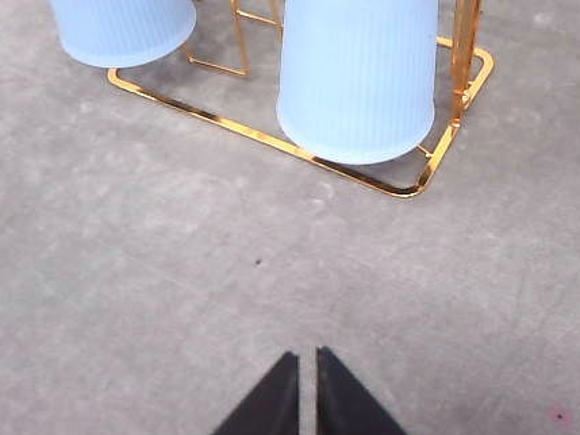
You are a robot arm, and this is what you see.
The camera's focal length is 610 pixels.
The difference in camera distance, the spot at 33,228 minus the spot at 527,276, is fifty millimetres.
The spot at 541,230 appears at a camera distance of three hundred twelve millimetres.
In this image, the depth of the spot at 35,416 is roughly two hundred eighty-five millimetres.
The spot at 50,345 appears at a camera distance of three hundred five millimetres.
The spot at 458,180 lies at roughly three hundred thirty-six millimetres from the camera.
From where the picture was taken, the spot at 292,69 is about two hundred eighty-four millimetres away.
